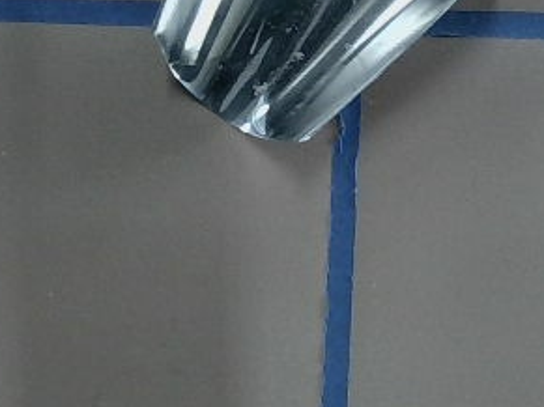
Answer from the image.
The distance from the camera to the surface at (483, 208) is 32.5 cm.
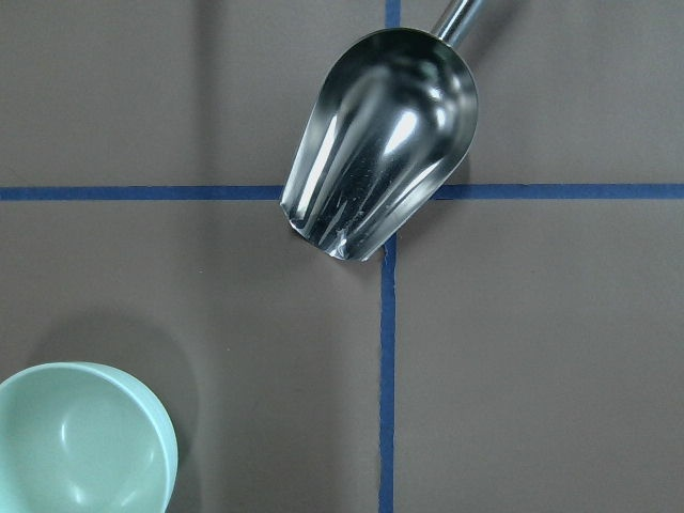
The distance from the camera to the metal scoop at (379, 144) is 31.3 cm.
